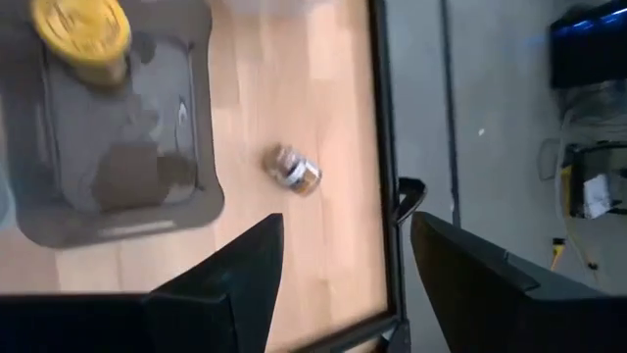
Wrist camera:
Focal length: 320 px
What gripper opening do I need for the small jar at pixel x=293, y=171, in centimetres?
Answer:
4.3cm
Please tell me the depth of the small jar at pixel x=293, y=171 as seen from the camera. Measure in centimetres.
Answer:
35.6cm
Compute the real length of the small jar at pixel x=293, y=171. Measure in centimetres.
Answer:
7.1cm
